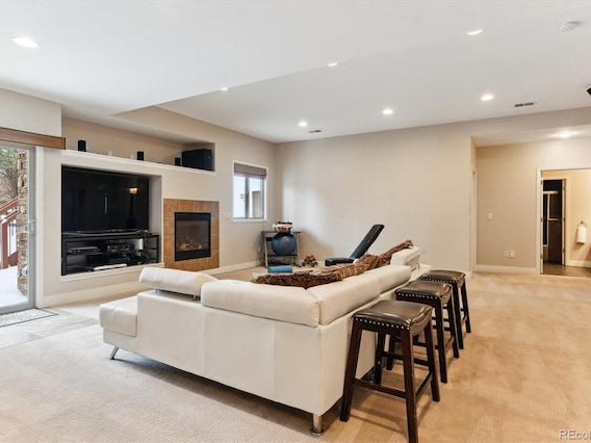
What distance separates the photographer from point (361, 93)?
4.90 metres

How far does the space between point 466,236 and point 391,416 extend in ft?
16.4

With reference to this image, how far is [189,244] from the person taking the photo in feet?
21.1

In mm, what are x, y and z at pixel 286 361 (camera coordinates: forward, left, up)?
(1872, 46, -729)

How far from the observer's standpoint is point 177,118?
6.01m

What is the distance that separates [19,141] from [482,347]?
17.2ft

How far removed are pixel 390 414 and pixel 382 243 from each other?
523cm

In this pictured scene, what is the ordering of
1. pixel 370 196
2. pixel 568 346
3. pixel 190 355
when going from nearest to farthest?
1. pixel 190 355
2. pixel 568 346
3. pixel 370 196

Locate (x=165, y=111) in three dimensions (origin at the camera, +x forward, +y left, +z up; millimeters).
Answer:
(5812, 2099, 1779)

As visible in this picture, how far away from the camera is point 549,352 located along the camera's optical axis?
298cm

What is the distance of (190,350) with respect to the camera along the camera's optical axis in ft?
7.50

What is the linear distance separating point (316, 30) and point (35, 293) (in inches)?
172

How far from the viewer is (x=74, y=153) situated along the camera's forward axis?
15.4 feet

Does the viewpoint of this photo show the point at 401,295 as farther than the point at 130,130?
No

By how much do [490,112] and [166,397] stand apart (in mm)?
6066

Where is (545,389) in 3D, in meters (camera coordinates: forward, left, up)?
(2.32, -1.61, -1.08)

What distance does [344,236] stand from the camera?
760 centimetres

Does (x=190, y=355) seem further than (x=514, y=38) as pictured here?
No

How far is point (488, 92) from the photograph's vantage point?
4.84 m

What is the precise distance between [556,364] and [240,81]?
12.3 ft

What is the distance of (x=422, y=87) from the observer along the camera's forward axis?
4.68 metres

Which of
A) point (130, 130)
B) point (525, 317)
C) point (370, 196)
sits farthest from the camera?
point (370, 196)

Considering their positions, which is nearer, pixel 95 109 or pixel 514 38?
pixel 514 38
